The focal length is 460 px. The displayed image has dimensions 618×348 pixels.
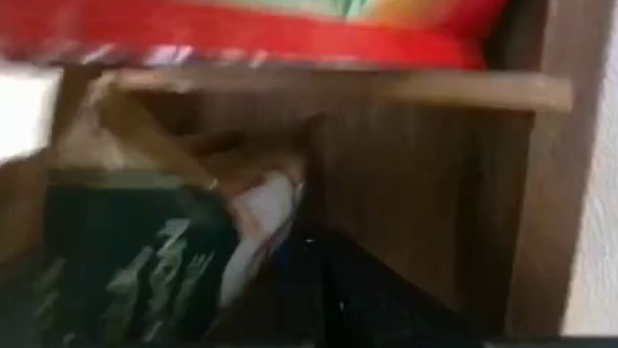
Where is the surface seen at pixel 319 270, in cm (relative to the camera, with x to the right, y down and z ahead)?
(0.2, 1.7, 8.3)

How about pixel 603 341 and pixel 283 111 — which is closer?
pixel 603 341

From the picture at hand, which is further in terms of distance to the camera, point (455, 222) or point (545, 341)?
point (455, 222)

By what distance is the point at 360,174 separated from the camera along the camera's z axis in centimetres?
11.2

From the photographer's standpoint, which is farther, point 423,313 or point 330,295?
point 330,295

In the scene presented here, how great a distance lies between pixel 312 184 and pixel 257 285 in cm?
4.0

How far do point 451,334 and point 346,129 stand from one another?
60mm

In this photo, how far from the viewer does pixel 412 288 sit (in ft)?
0.246

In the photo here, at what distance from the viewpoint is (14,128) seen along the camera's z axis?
0.123 m

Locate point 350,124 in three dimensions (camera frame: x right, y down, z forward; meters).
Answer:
(0.010, -0.012, 0.109)

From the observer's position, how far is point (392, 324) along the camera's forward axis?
63 mm

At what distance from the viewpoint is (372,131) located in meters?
0.109

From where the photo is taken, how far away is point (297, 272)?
3.16 inches

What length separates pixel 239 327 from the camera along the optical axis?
63 mm

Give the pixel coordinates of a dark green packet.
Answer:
(132, 275)

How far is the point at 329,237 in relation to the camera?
3.90 inches

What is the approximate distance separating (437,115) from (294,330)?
0.064 m

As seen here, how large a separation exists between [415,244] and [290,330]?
0.193 ft
